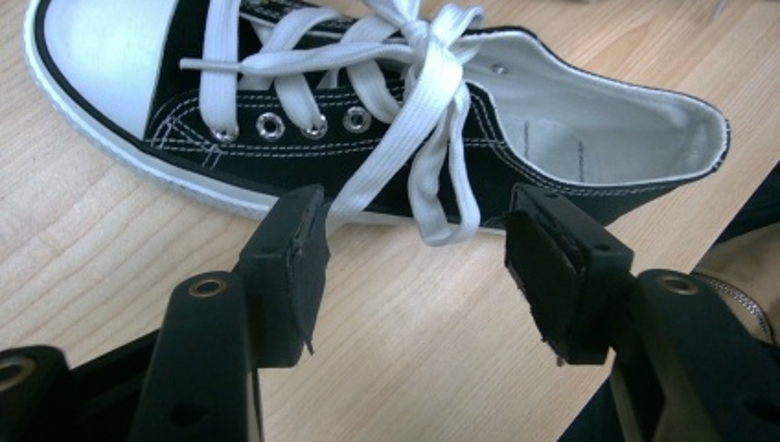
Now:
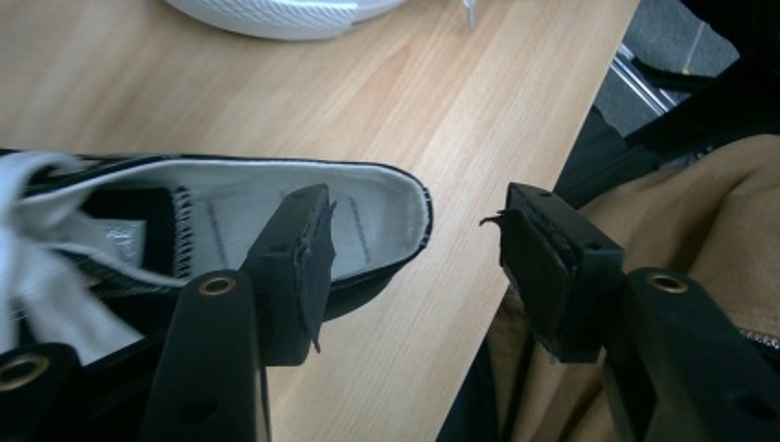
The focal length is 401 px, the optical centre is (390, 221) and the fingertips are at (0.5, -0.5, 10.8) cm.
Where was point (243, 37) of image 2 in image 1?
out of view
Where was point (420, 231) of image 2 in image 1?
[714, 155]
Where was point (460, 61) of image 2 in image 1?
[692, 48]
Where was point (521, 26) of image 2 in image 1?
[757, 27]
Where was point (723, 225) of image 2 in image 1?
out of view
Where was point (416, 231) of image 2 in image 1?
[707, 156]
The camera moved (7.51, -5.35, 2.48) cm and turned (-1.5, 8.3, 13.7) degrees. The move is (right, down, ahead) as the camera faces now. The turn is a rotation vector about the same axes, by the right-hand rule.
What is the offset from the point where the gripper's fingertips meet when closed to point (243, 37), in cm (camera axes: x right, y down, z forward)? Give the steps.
In image 1: out of view, so can't triangulate
Depth: about 19.3 cm
Right of the camera = (x - centre x) * depth / focal length = (243 - 390) * 19.3 / 401 = -7.1 cm
Down from the camera = (y - centre y) * depth / focal length = (37 - 221) * 19.3 / 401 = -8.9 cm
Offset = (right, down, depth) - fingertips = (-7.1, -8.9, 19.3) - (0.5, -0.5, 10.8) = (-7.6, -8.4, 8.5) cm
Between the fingers? no
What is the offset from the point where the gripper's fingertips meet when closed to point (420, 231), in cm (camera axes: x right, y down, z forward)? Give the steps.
In image 1: (714, 155)
Lens distortion: small
With the camera's turn undone = (714, 155) rotated by (1.5, -8.3, -13.7) degrees = (607, 89)
Disparity in x = 607 - 420 = 187 px
Pixels from centre = 607 - 390 = 217 px
Depth = (focal length * move right - pixels from centre * move ahead) / disparity = (401 * 7.51 - 217 * 2.48) / 187 = (3011.51 - 538.16) / 187 = 2473.35 / 187 = 13.2 cm
Right of the camera = (x - centre x) * depth / focal length = (420 - 390) * 13.2 / 401 = 1.0 cm
Down from the camera = (y - centre y) * depth / focal length = (231 - 221) * 13.2 / 401 = 0.3 cm
Offset = (right, down, depth) - fingertips = (1.0, 0.3, 13.2) - (0.5, -0.5, 10.8) = (0.5, 0.8, 2.4) cm
Between the fingers? no
